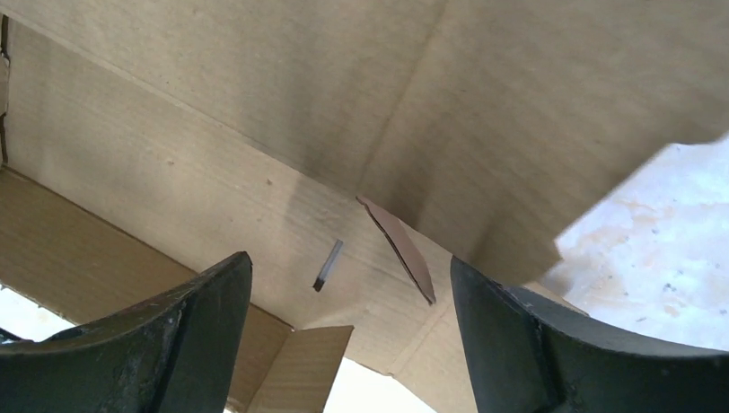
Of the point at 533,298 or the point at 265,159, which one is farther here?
the point at 265,159

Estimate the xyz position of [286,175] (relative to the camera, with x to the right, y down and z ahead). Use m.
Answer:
(-0.035, -0.014, 0.172)

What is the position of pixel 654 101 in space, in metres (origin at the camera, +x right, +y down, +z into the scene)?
(0.102, -0.037, 0.136)

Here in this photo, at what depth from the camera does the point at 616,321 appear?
171 mm

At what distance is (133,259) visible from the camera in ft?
0.62

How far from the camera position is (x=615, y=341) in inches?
2.72

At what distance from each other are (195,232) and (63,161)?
0.07 metres

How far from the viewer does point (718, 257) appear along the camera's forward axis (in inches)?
6.00

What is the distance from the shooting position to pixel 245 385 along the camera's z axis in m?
0.17

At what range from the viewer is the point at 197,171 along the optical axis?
0.18 m

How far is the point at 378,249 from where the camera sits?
0.18 m

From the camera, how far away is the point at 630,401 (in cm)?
5.4

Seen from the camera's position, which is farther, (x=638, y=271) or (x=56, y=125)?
(x=56, y=125)

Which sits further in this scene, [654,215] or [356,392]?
[356,392]

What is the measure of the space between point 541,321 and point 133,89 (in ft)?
0.60

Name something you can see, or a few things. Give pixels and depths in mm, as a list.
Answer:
- box floor [250, 213]: 183 mm

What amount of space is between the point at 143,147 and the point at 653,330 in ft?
0.80

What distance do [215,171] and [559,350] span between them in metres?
0.15
